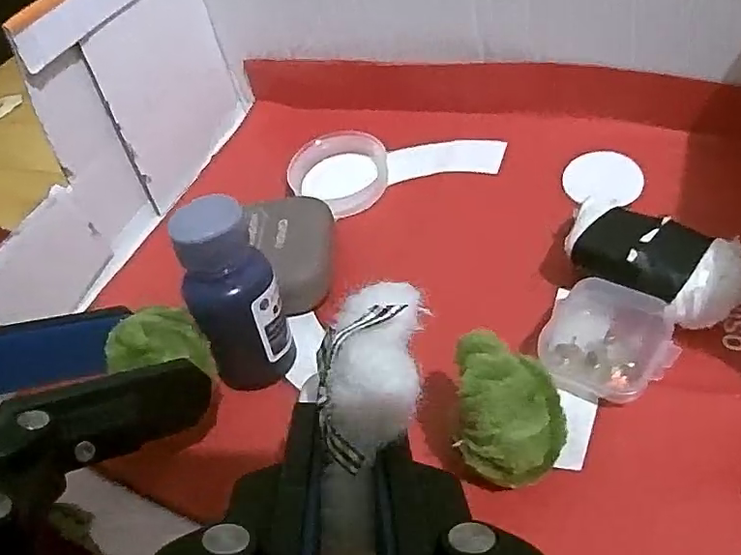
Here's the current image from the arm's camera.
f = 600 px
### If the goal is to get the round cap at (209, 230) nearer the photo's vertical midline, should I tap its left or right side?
Left

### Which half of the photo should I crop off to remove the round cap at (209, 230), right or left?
Left

